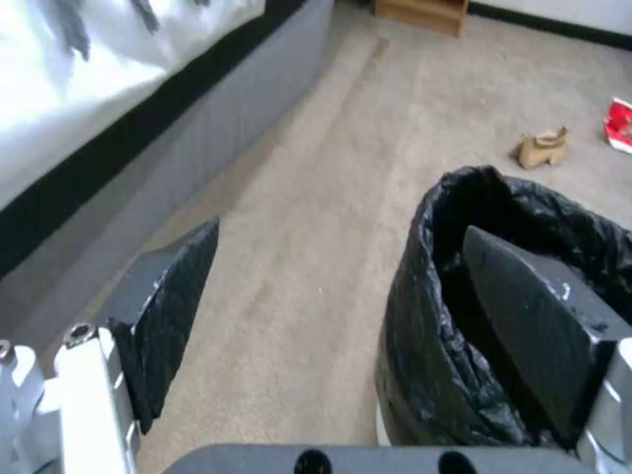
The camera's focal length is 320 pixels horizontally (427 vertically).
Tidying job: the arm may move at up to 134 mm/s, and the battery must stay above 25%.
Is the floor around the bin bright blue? No, the floor is beige.
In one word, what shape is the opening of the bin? Round
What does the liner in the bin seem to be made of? It seems to be made of thin, crinkly plastic.
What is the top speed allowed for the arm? 134 mm/s
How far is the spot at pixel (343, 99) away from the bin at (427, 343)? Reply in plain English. The segment joining the spot at pixel (343, 99) and the bin at (427, 343) has a length of 879 millimeters.
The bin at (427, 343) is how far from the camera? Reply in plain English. Looking through the camera, the bin at (427, 343) is about 244 millimeters away.
